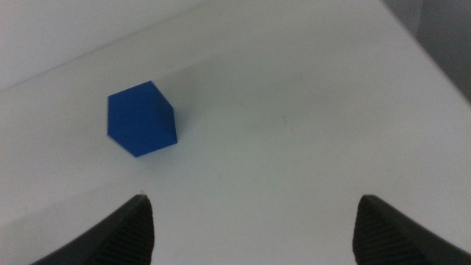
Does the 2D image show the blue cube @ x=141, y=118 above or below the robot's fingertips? Above
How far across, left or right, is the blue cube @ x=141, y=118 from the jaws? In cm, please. Left by 10.0 centimetres
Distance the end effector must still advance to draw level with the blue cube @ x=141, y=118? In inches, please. 8.4 inches
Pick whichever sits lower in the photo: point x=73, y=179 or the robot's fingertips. The robot's fingertips
